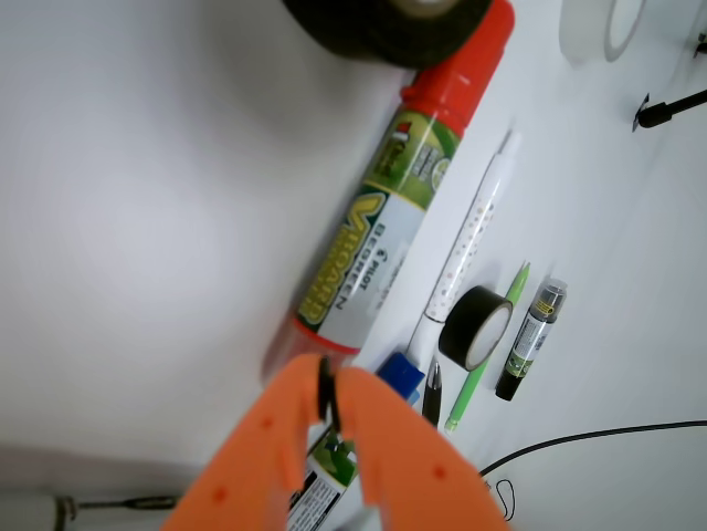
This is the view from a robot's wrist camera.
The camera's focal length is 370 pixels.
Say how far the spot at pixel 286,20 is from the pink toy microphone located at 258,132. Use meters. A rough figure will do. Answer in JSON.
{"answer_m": null}
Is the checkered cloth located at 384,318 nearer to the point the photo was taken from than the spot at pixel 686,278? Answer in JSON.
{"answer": null}
Q: distance between the spot at pixel 607,322 and the spot at pixel 143,243? Use meters. A rough figure will do. Answer in JSON.
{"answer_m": 0.64}
Point to the white tape. Answer in JSON.
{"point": [601, 29]}
